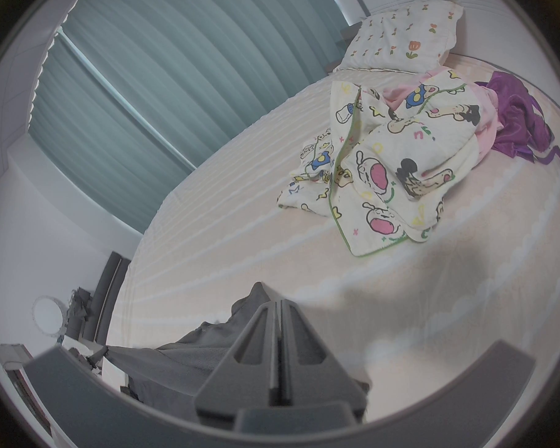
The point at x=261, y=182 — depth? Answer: 0.376 metres
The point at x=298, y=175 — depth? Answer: 0.264 metres
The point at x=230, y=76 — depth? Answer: 0.885 metres
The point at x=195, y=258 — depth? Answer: 0.349 metres
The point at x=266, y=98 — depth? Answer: 1.061 metres
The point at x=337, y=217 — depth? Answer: 0.189 metres
